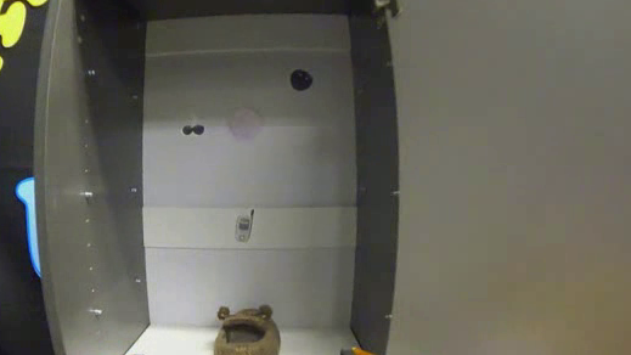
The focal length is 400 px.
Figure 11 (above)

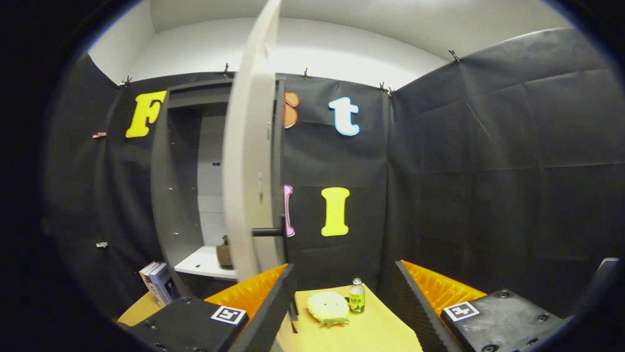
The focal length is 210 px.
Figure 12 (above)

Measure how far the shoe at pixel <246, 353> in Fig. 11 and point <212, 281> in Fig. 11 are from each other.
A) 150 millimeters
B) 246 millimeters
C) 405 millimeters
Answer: B) 246 millimeters
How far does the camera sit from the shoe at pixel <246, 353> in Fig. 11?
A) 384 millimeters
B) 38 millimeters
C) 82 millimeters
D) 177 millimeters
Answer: A) 384 millimeters
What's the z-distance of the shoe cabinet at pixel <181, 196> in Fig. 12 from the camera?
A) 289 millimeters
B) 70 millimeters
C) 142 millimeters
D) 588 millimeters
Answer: D) 588 millimeters
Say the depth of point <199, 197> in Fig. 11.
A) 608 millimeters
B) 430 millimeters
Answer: A) 608 millimeters
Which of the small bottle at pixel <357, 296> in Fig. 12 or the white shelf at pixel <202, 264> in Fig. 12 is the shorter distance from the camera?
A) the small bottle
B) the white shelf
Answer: B) the white shelf
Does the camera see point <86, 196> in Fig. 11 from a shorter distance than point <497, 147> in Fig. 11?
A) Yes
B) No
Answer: B) No
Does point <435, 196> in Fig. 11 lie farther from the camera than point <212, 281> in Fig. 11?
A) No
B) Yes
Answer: A) No
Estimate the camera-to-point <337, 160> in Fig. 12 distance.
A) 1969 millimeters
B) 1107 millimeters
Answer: B) 1107 millimeters
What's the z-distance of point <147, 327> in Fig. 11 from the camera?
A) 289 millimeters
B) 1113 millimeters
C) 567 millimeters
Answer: C) 567 millimeters
